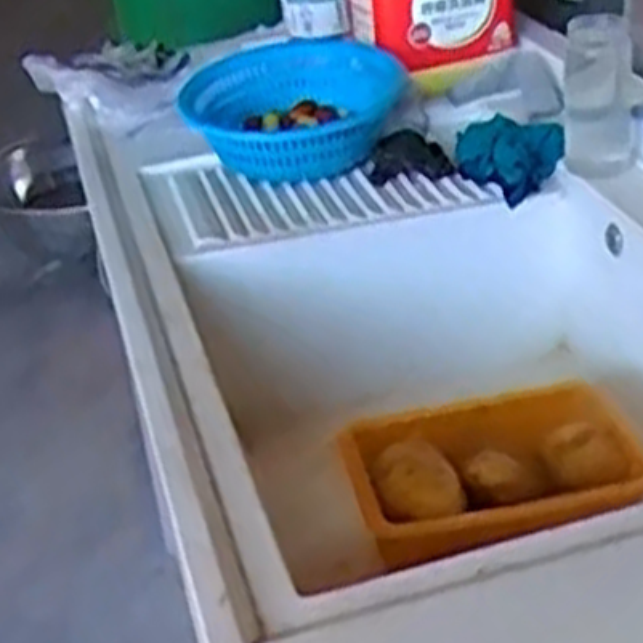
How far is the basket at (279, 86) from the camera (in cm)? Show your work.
Edges: (187, 125), (409, 77)
True size: about 27.2 cm
Size in pixels = sqrt((409 - 187)^2 + (125 - 77)^2) = 227 px
Focal length: about 1240 px
Depth = focal length * true size / size in pixels = 1240 * 27.2 / 227 = 148.6 cm
